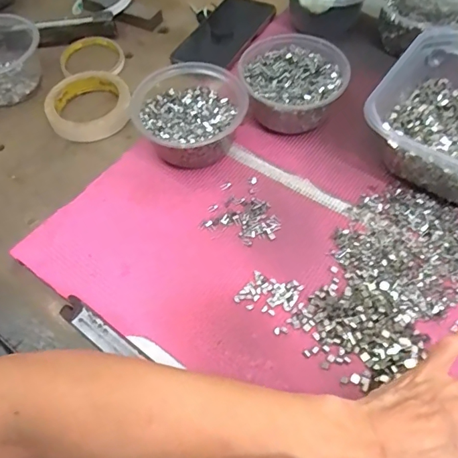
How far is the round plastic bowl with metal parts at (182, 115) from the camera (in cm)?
48.5
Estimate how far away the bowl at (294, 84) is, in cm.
50.5
